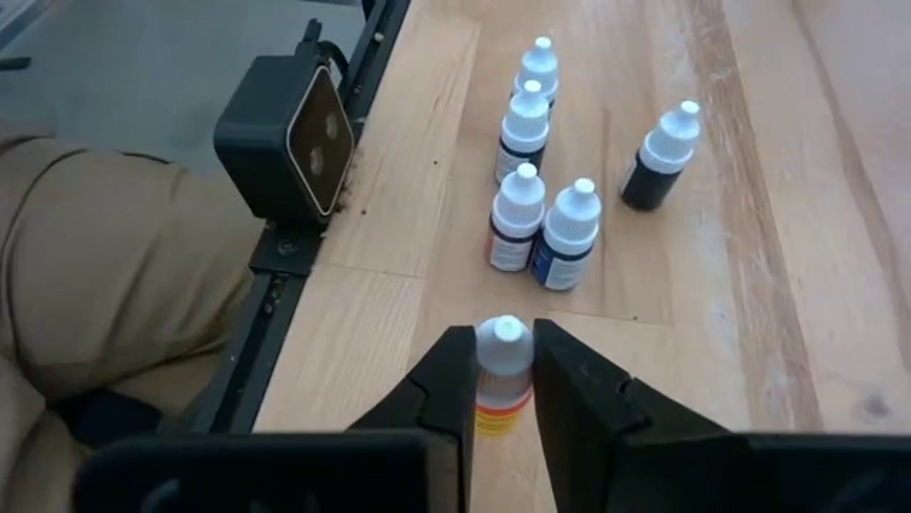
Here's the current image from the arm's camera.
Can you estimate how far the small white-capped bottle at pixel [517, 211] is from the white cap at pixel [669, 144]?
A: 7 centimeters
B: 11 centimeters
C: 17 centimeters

A

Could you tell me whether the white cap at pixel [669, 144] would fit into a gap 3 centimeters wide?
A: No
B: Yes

B

